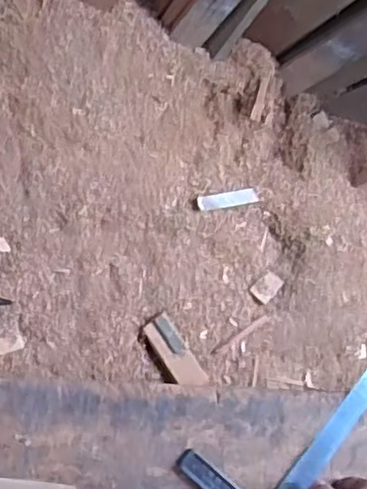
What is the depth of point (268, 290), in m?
1.01
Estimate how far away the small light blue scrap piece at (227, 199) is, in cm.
96.2
